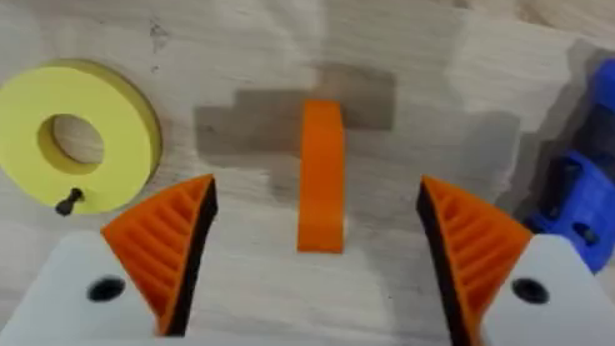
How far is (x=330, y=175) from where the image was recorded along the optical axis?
0.20m

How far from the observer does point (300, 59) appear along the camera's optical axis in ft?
0.80

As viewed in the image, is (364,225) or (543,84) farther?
(364,225)

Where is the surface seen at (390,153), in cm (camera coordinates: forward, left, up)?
(27.0, -4.9, 1.2)

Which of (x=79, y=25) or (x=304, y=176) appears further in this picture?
(x=79, y=25)

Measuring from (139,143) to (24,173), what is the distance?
7.1 cm

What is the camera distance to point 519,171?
27.5 centimetres

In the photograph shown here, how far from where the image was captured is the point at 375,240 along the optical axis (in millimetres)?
297

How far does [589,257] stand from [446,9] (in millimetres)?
157

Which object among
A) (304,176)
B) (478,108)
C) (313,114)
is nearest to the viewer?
(304,176)

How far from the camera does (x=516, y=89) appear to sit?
0.25m

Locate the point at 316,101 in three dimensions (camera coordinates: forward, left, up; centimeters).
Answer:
(25.3, -0.5, 4.0)

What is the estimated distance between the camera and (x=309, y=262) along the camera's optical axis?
12.04 inches

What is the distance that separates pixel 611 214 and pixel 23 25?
0.33m

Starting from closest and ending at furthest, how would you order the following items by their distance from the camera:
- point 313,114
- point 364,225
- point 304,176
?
point 304,176 → point 313,114 → point 364,225

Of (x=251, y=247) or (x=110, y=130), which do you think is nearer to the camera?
(x=110, y=130)

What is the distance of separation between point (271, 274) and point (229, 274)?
0.094ft

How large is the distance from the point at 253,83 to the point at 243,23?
32 mm

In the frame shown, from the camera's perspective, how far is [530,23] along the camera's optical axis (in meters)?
0.24

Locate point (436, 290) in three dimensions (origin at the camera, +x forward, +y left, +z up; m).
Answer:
(0.316, -0.089, -0.081)

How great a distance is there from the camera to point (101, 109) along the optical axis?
0.791ft

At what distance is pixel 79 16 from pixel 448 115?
0.21m

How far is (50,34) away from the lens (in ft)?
0.78
